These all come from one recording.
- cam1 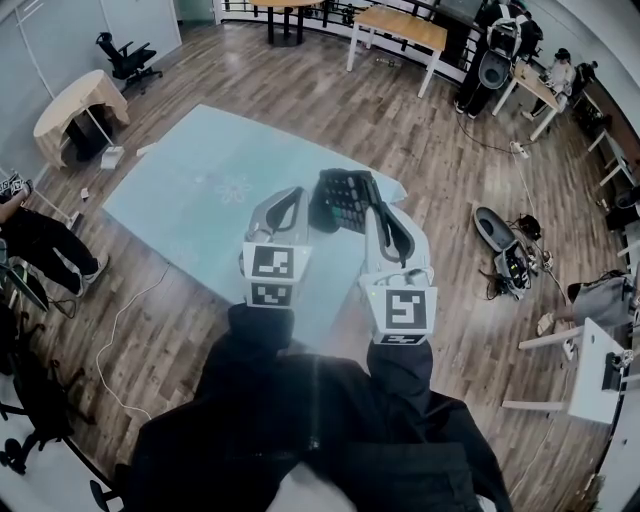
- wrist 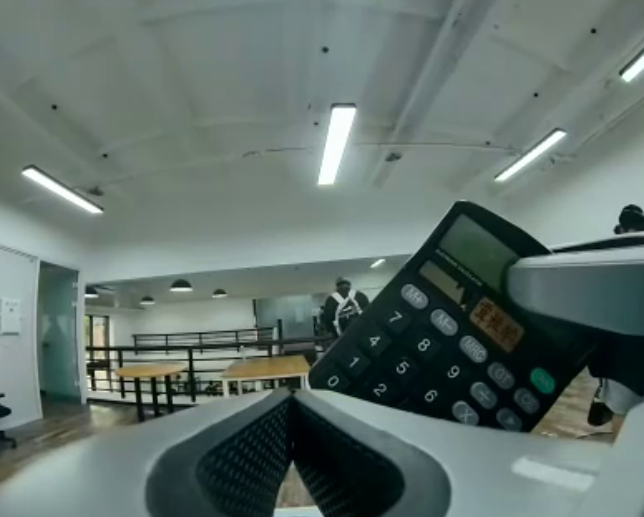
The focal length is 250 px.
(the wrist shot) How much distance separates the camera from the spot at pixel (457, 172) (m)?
That's 4.02 metres.
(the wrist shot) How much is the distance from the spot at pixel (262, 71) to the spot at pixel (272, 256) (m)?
It comes to 2.51 metres.
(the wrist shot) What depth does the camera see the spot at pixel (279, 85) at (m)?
I'd say 2.31 metres.
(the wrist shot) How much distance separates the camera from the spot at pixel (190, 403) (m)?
Depth: 3.12 metres.
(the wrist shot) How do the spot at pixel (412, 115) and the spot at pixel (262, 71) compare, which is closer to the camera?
The spot at pixel (262, 71) is nearer the lens.
